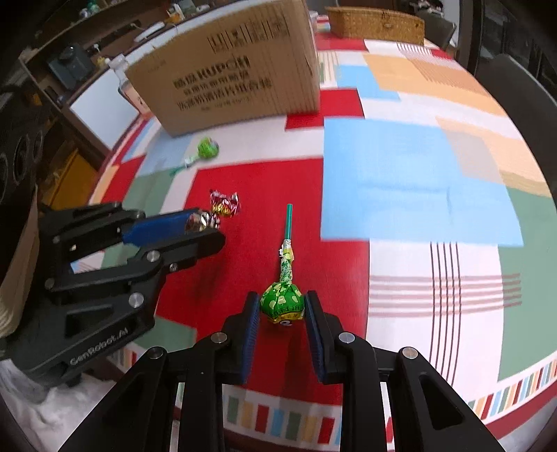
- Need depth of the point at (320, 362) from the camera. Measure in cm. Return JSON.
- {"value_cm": 6.5}
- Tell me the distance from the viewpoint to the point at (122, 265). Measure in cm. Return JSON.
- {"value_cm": 8.0}
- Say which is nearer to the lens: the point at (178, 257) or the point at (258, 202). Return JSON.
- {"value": "point at (178, 257)"}
